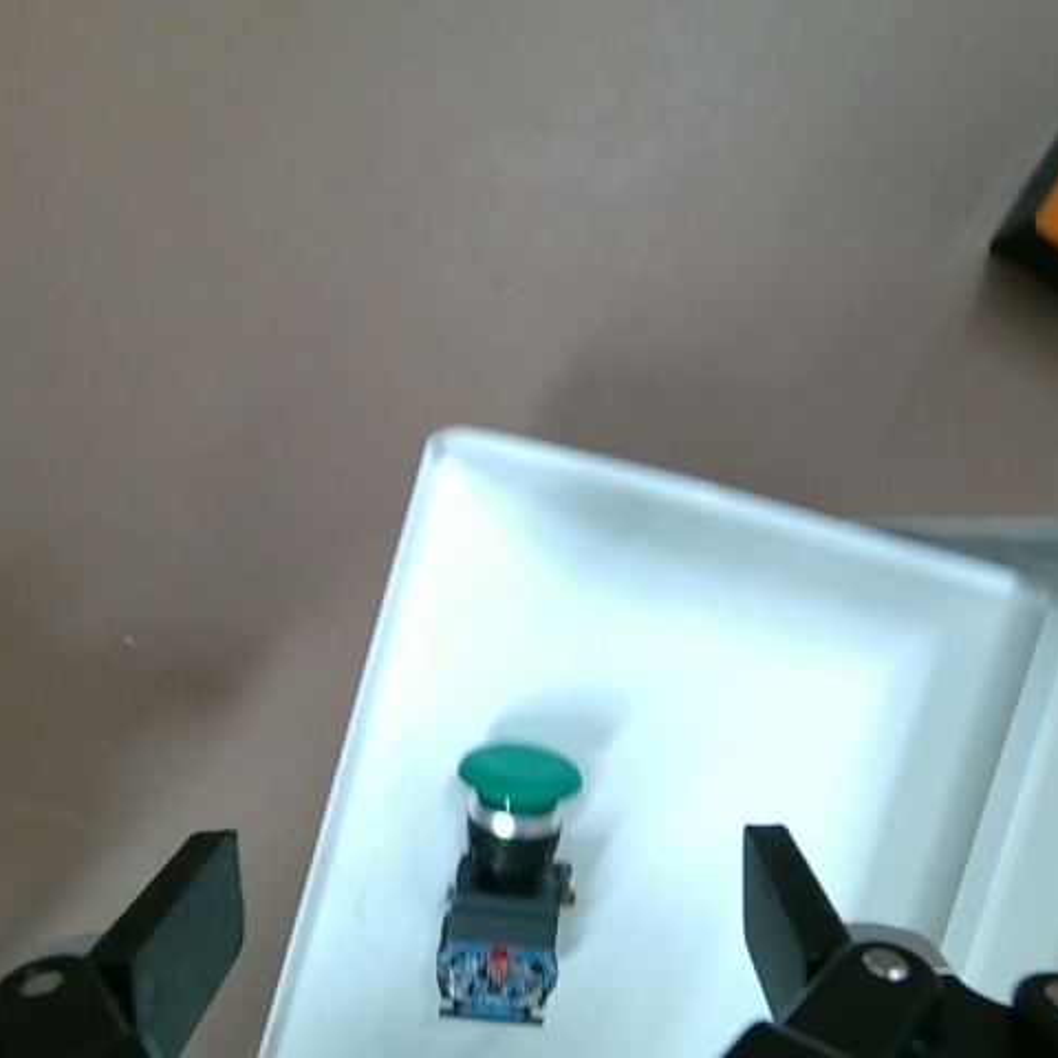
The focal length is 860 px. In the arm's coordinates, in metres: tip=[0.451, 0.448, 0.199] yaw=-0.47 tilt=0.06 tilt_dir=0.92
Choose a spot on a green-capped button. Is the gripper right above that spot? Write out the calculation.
Green-capped button: at (514, 776)
Spot straight below the gripper: (508, 690)
Error right in the picture: about 0.002 m
Error up in the picture: about -0.019 m
Picture right, in the arm's axes = (cos(yaw), sin(yaw)) = (cos(-0.47), sin(-0.47)) = (0.892, -0.453)
Picture up, in the arm's axes = (-sin(yaw), cos(yaw)) = (0.453, 0.892)
Move = error right * picture right + error up * picture up = 0.002 * (0.892, -0.453) + (-0.019) * (0.453, 0.892) = (-0.007, -0.018) m
New position = tip + move = (0.451, 0.448) + (-0.007, -0.018) = (0.444, 0.430) m
Length of the move = sqrt((-0.007)^2 + (-0.018)^2) = 0.019 m
Lined up (within 0.02 m)? 0.019 < 0.02, so yes
